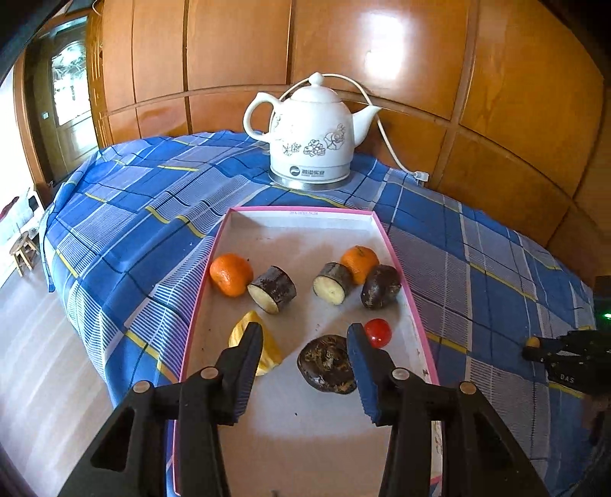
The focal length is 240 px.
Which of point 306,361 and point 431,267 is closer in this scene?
point 306,361

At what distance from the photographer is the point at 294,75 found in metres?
0.418

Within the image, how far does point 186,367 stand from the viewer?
14.4 centimetres

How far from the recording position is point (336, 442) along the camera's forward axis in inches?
5.38

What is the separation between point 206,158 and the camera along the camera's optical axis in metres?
0.477

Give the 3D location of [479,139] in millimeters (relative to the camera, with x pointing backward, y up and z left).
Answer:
(-338, 269, -371)

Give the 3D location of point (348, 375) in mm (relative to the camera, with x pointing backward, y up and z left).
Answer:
(-152, -77, -32)

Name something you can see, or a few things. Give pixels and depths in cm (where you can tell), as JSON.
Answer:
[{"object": "pink-rimmed white tray", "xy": [199, 306], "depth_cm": 18.4}, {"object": "yellow ridged fruit", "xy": [267, 346]}]

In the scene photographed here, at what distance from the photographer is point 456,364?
0.603 ft

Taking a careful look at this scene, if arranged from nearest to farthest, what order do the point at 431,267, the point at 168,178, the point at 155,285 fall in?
1. the point at 155,285
2. the point at 431,267
3. the point at 168,178

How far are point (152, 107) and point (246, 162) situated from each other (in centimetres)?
64.8

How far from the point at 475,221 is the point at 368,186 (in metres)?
0.236

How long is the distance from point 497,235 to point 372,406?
485 mm

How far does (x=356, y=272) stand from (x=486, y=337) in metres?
0.183

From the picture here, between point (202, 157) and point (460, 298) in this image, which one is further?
point (202, 157)

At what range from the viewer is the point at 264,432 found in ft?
0.458

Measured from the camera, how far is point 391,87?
35.7 centimetres

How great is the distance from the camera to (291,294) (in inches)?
7.91
